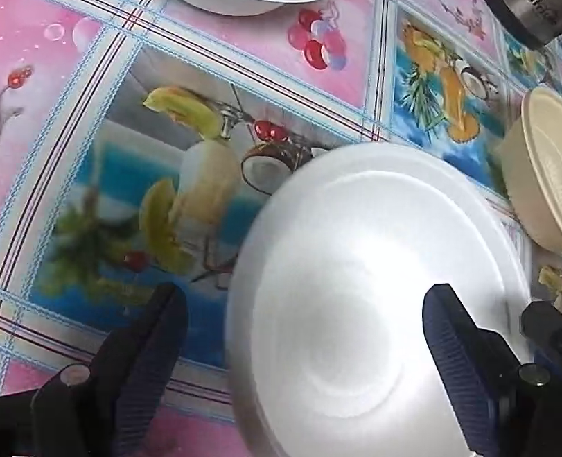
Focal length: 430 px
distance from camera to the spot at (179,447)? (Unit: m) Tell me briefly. The range from the camera to the spot at (179,447) is 0.145 metres.
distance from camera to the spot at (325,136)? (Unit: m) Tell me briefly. The range from the camera to the spot at (325,136) is 0.215 metres.
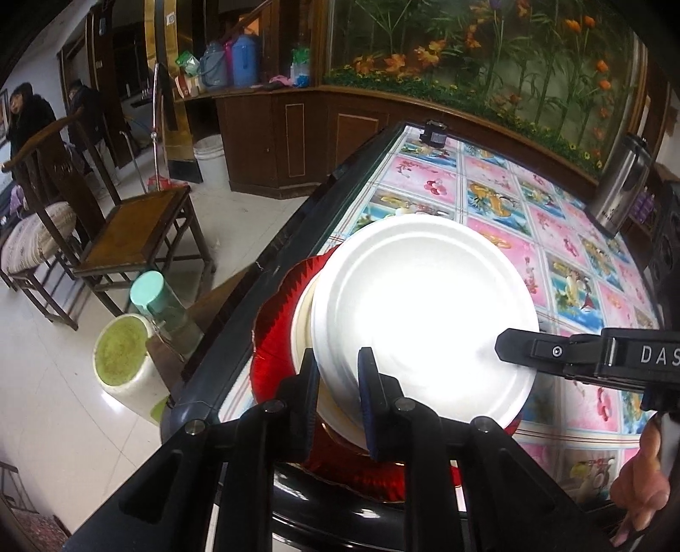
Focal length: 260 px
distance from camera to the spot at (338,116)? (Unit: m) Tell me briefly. The range from the camera to the spot at (338,116) is 1.191 metres.
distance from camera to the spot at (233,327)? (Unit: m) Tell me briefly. The range from the camera to the spot at (233,327) is 0.214 metres.
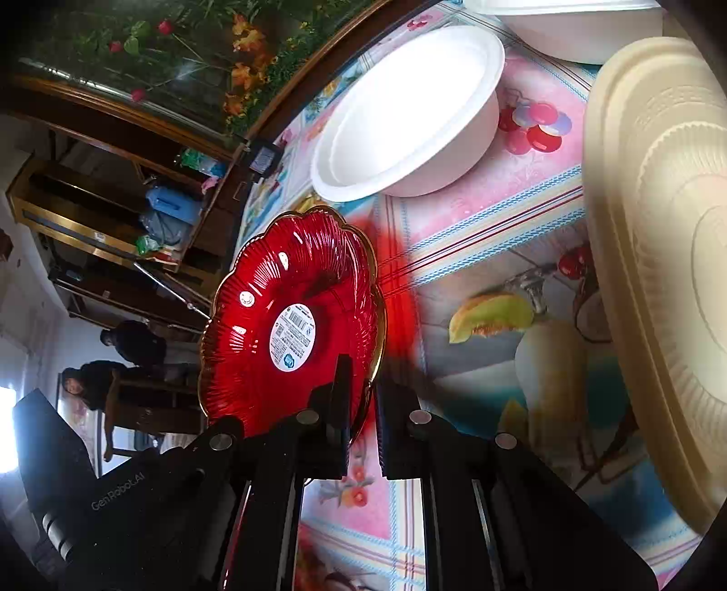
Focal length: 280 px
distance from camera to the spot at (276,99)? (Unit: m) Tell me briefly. The range from the camera to the spot at (276,99) is 0.874 metres.
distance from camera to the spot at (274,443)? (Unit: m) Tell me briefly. The range from the camera to the spot at (274,443) is 0.065 metres.
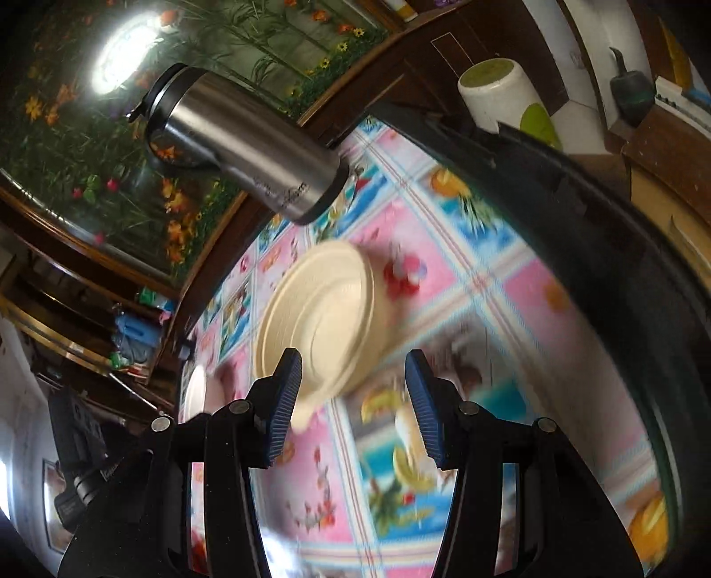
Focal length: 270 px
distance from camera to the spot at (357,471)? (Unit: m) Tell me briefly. The range from the camera to the spot at (357,471) is 0.169 metres.
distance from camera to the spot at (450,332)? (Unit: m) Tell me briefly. The range from the camera to the spot at (450,332) is 0.168 metres.
